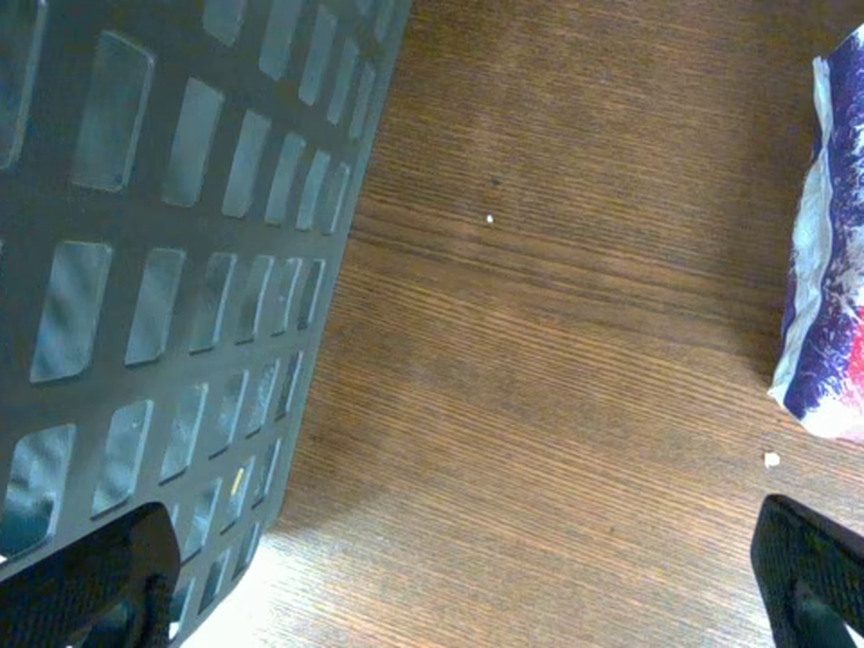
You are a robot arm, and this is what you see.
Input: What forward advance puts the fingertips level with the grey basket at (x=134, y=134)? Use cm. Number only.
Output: 4.5
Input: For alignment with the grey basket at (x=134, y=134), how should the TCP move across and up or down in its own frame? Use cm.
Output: 6.4 left; 5.6 up
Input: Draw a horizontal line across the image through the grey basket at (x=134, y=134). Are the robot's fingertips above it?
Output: no
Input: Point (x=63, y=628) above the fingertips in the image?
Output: no
